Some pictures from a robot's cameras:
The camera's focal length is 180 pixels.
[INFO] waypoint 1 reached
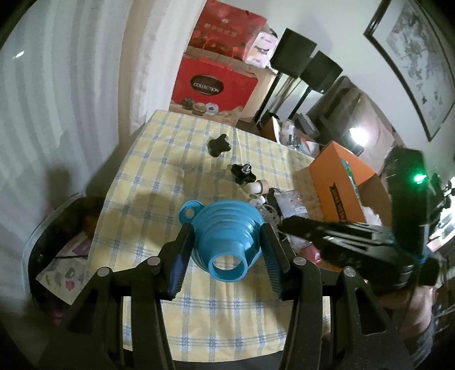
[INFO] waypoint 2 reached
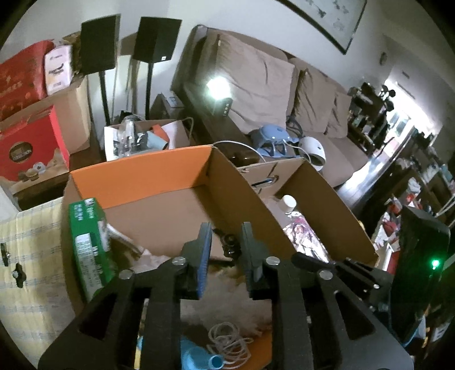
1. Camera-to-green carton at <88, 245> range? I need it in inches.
Around 5.6 inches.
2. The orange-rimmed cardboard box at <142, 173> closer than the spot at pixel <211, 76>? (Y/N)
Y.
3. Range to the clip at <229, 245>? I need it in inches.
About 10.7 inches.
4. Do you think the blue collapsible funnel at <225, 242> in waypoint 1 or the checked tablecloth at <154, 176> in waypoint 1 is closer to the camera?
The blue collapsible funnel is nearer.
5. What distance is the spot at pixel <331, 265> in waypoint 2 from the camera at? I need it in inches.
Its depth is about 5.8 inches.
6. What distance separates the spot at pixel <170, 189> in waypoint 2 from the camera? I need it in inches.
It's about 12.1 inches away.
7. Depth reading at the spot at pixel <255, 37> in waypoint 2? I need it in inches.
The camera is 32.3 inches from the spot at pixel <255, 37> in waypoint 2.
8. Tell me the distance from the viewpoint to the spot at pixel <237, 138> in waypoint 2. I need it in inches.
Looks like 21.1 inches.
